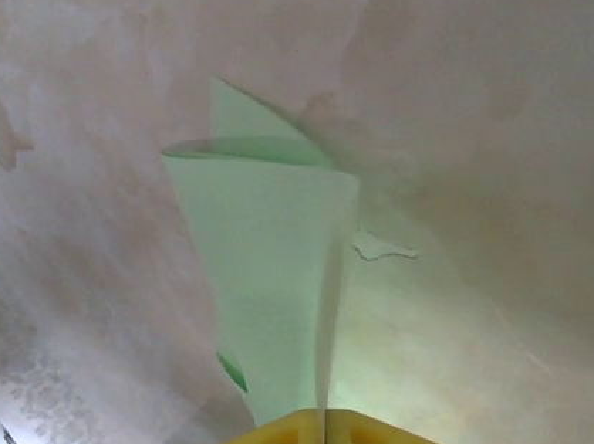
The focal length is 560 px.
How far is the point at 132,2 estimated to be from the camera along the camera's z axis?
0.120m

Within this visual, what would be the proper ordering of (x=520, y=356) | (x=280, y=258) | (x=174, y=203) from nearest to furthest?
1. (x=520, y=356)
2. (x=280, y=258)
3. (x=174, y=203)

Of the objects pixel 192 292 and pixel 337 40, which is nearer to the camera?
pixel 337 40

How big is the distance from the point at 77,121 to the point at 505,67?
12.7 cm

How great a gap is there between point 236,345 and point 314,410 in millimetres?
81

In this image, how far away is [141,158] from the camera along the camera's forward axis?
150 millimetres

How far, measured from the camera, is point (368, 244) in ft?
0.360

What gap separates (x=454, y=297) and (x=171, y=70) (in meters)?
0.076

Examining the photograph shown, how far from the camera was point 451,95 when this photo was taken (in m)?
0.082

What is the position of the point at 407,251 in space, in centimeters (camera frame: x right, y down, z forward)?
(2.1, 0.6, 10.4)

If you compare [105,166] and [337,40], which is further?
[105,166]

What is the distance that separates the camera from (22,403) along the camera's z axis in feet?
1.623

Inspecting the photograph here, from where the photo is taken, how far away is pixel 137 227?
6.79 inches

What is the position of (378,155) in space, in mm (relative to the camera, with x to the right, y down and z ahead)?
(14, -12, 97)

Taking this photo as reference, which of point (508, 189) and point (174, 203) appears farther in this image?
point (174, 203)

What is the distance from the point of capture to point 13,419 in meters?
0.581

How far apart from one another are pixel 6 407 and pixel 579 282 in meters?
0.618

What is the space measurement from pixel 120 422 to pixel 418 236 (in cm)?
25.9

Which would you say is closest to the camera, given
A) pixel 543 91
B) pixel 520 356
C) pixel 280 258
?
pixel 543 91

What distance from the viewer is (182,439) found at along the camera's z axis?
24.8cm

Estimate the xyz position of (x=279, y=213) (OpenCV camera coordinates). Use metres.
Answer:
(-0.004, -0.002, 0.120)

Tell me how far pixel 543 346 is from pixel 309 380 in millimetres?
70

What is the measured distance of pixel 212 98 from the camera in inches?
4.67
